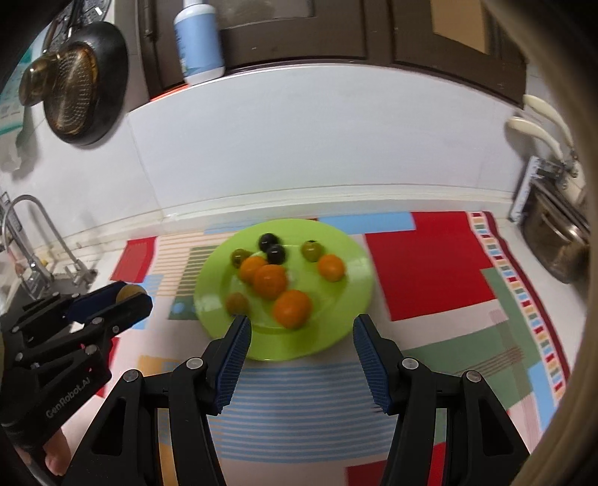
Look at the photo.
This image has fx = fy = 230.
**Can you tell me whether the large orange at [268, 279] or the green plate at [337, 303] is smaller in real life? Return JSON.**
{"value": "large orange"}

**Across the image, toward the large orange at [268, 279], which way does the colourful patchwork cloth at [453, 299] need to go? Left or right? Return JSON.**
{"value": "left"}

**To put the green plate at [337, 303] where the colourful patchwork cloth at [453, 299] is, should it go right or left in the photo? Return JSON.**
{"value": "right"}

